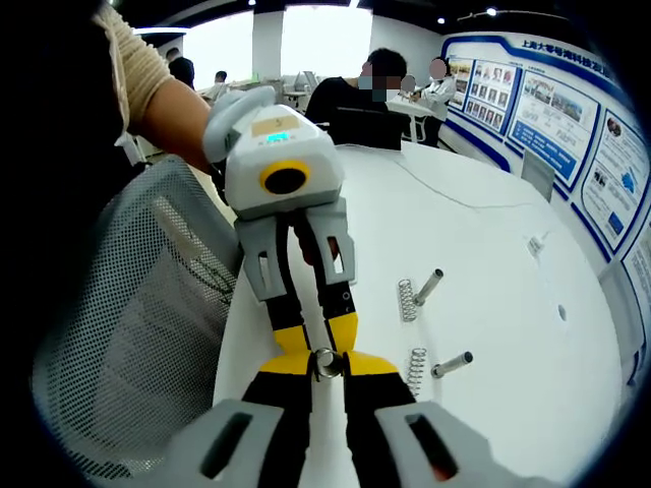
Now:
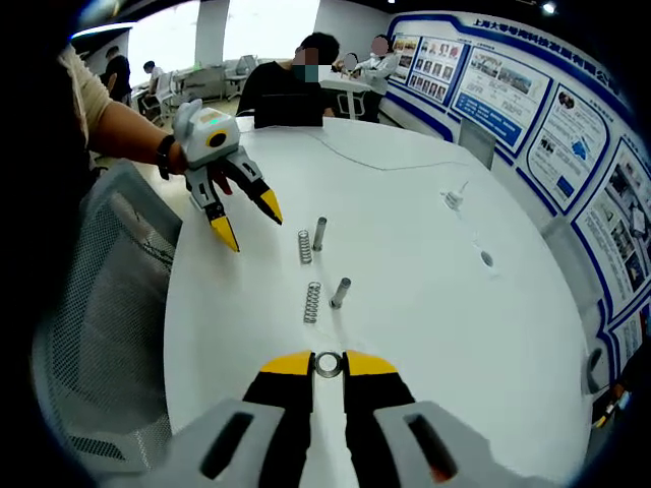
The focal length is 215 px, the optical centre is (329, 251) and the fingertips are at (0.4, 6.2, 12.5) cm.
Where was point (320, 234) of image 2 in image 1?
[431, 287]
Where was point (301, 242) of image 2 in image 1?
[401, 291]
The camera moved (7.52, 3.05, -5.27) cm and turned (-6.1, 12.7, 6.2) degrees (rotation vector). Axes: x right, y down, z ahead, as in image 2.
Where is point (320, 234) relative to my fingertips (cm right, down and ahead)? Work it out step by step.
In image 1: (431, 287)
Lens distortion: too large to triangulate
Depth ≈ 29.1 cm
Right of the camera = (x - centre x) · depth / focal length = (320 - 329) · 29.1 / 215 = -1.2 cm
Down from the camera = (y - centre y) · depth / focal length = (234 - 251) · 29.1 / 215 = -2.3 cm
From the fingertips = (right, down, depth) - fingertips = (-1.2, -2.3, 29.1) - (0.4, 6.2, 12.5) = (-1.6, -8.5, 16.6) cm
Would closing now pinch that exact spot? no
